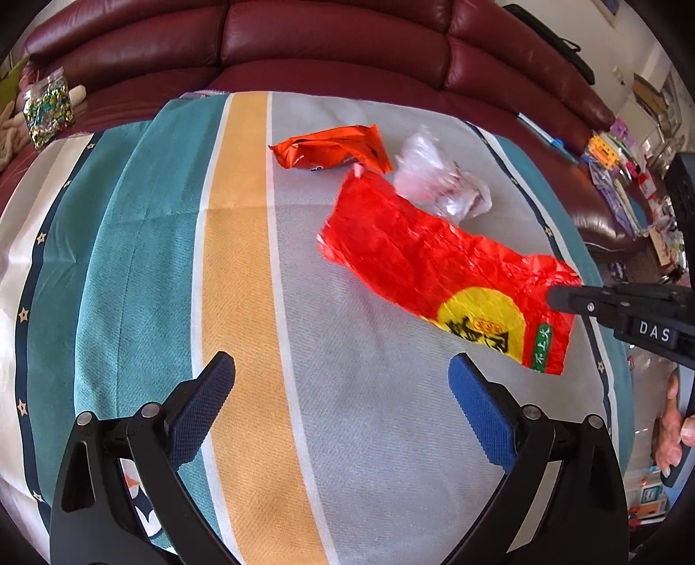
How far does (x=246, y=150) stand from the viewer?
0.214m

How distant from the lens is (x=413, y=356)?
6.14 inches

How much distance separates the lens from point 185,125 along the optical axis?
22.3cm

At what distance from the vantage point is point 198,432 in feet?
0.231

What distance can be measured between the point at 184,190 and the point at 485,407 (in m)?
0.235

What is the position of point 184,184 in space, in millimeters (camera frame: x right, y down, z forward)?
(-129, -82, 183)

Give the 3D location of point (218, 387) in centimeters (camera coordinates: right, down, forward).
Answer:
(-4.7, 4.0, 9.1)

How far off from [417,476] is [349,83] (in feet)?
2.174

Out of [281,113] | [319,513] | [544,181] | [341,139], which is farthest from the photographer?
[544,181]

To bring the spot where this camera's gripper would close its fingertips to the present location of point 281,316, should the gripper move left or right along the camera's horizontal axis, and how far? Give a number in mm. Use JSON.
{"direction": "left", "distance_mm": 34}

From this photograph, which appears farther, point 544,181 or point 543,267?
point 544,181

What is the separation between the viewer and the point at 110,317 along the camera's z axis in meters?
0.125

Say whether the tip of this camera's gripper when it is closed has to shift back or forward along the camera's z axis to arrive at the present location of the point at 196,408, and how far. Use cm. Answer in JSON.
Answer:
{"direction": "back", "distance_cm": 5.9}

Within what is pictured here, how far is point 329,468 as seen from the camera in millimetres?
116

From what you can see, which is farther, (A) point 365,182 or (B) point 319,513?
(A) point 365,182

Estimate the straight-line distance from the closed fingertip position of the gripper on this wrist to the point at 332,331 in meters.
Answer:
0.025

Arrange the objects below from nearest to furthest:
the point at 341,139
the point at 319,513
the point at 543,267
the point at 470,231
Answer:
1. the point at 319,513
2. the point at 543,267
3. the point at 341,139
4. the point at 470,231

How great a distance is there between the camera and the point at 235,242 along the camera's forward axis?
0.550 feet

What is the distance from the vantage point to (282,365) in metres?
0.139

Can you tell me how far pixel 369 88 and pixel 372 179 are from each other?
0.503 metres

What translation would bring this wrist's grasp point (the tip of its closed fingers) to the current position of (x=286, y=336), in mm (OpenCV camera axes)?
(-30, -5, 16)

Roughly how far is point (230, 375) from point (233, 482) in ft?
0.212

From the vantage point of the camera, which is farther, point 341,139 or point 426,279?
point 341,139

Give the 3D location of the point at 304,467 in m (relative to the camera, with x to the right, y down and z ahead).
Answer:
(-0.019, 0.096, 0.114)

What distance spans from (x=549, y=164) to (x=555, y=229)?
526mm

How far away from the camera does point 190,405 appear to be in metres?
0.069

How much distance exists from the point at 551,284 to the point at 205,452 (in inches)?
9.44
